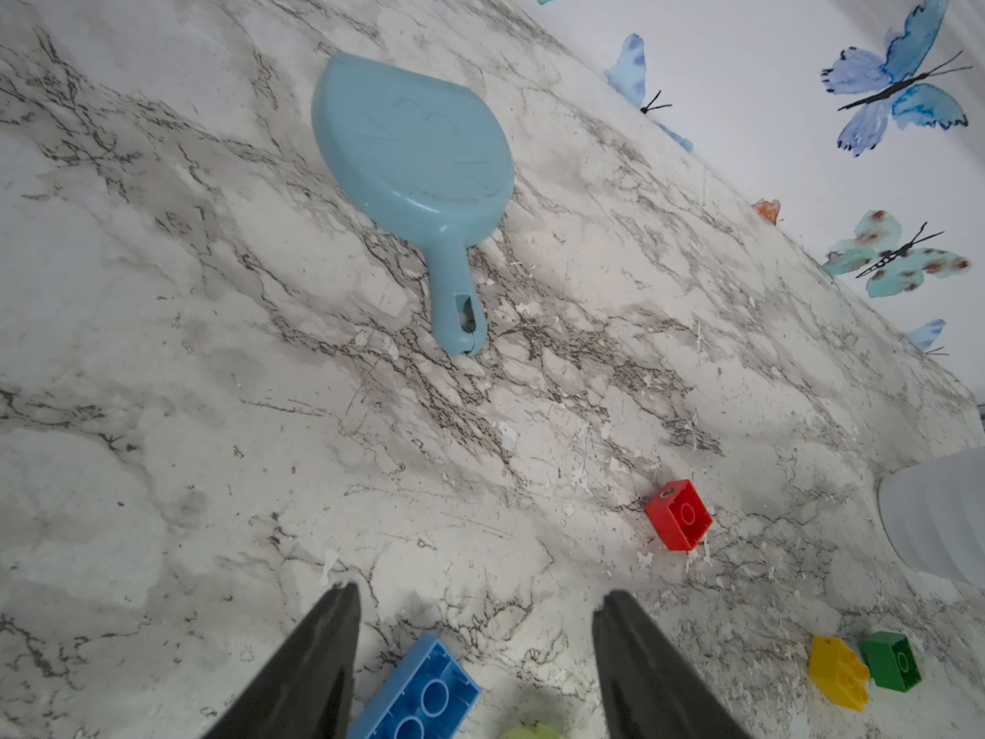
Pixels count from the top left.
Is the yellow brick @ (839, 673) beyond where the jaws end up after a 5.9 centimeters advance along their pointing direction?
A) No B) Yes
B)

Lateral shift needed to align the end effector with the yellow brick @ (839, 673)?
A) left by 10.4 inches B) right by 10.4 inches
B)

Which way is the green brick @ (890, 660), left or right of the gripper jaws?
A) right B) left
A)

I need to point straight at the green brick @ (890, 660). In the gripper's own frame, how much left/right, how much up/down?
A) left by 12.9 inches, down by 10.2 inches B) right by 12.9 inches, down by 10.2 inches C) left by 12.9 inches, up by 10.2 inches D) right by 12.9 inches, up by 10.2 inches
B)

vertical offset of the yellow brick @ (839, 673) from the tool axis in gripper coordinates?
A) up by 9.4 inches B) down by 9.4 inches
B)

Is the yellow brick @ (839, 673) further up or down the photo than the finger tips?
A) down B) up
A)

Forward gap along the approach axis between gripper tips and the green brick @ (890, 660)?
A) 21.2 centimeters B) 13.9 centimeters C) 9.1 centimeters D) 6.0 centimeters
B)

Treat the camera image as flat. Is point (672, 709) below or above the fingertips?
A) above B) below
B)

